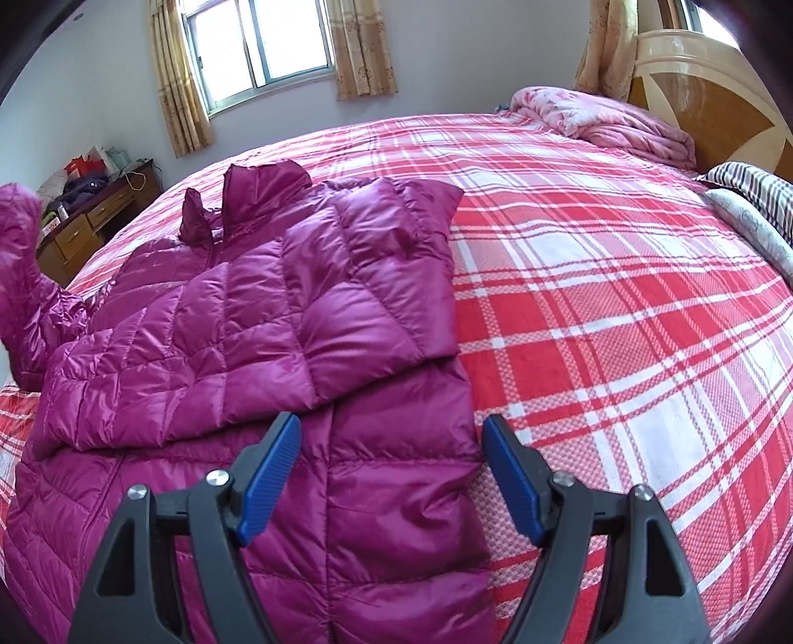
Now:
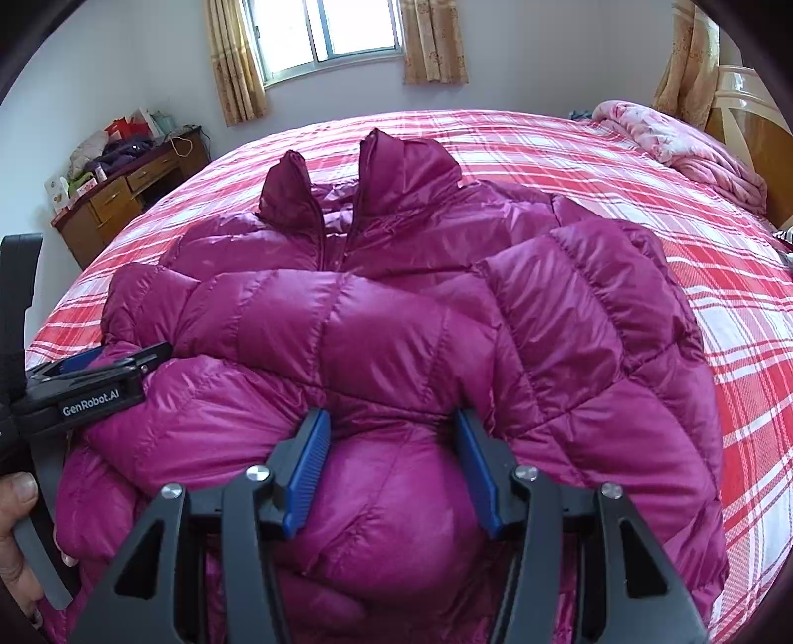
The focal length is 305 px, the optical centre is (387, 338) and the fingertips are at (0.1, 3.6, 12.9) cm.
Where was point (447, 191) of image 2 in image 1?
[294, 195]
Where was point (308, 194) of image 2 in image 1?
[200, 217]
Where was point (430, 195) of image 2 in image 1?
[280, 201]
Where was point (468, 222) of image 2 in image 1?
[294, 212]
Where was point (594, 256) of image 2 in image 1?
[350, 208]
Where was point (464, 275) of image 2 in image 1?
[267, 243]
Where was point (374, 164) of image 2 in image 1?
[230, 189]
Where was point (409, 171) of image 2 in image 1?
[260, 187]
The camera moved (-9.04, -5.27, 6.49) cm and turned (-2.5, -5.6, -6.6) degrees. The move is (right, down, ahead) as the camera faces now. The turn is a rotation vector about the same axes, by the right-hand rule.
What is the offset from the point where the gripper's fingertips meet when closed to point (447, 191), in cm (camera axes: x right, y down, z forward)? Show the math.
In image 1: (294, 195)
Lens distortion: too large to triangulate
Depth ≈ 19.1 cm
Right of the camera ≈ 4.1 cm
Down from the camera ≈ -10.2 cm
From the fingertips = (right, down, depth) - fingertips = (4.1, -10.2, 19.1) - (0.1, 3.6, 12.9) = (4.0, -13.8, 6.2) cm
Would closing now pinch that exact spot? no
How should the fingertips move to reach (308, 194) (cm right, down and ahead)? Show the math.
In image 1: (200, 217)
Lens distortion: too large to triangulate
Depth ≈ 18.5 cm
Right of the camera ≈ -5.4 cm
Down from the camera ≈ -9.8 cm
From the fingertips = (right, down, depth) - fingertips = (-5.4, -9.8, 18.5) - (0.1, 3.6, 12.9) = (-5.5, -13.4, 5.6) cm
Would closing now pinch that exact spot? no
